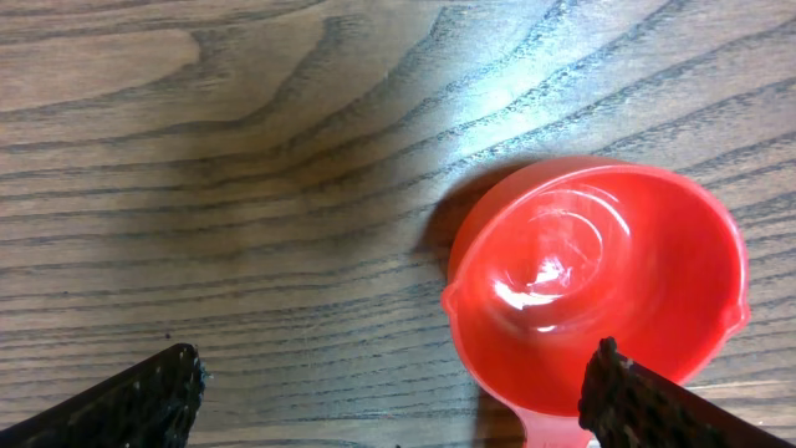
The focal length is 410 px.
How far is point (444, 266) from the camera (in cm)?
12.1
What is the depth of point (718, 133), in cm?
11.2
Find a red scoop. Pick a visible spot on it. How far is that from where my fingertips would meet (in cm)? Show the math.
Where the fingertips would meet: pixel (395, 368), depth: about 9.5 cm
Red scoop: pixel (597, 266), depth: about 11.3 cm
Ahead = object depth - fingertip depth = 11.3 - 9.5 = 1.8 cm
Right of the fingertips: about 5.7 cm
Down from the fingertips: about -2.2 cm
Straight-line distance = sqrt(ahead^2 + right^2 + down^2) = sqrt(1.8^2 + 5.7^2 + (-2.2)^2) = 6.4 cm
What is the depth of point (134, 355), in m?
0.129
